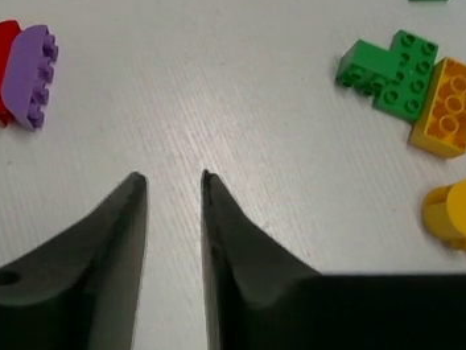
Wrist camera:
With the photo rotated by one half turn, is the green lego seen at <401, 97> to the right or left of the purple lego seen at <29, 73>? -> left
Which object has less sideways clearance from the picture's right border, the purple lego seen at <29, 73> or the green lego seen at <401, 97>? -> the green lego
